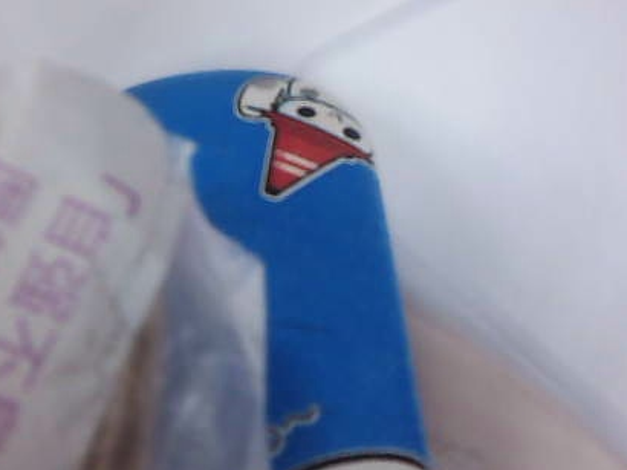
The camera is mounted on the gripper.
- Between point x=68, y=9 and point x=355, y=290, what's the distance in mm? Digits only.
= 94
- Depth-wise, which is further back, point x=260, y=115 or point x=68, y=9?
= point x=68, y=9
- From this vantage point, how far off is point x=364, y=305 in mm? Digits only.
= 96
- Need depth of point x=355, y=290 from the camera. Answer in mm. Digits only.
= 97
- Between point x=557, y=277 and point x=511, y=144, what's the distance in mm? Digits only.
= 27
